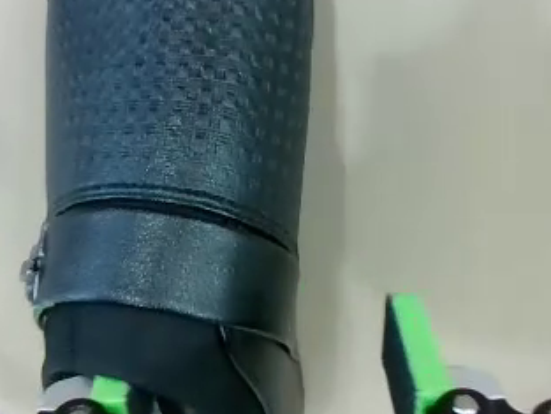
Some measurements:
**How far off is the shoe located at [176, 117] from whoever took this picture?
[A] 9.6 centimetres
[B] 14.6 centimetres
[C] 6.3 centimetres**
B

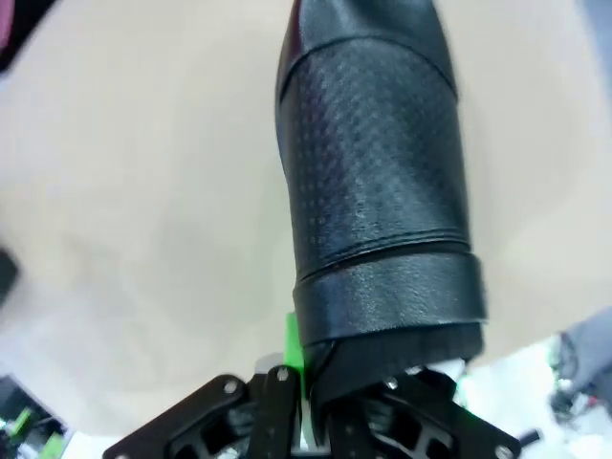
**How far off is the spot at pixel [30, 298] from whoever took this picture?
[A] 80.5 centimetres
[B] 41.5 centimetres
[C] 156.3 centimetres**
B

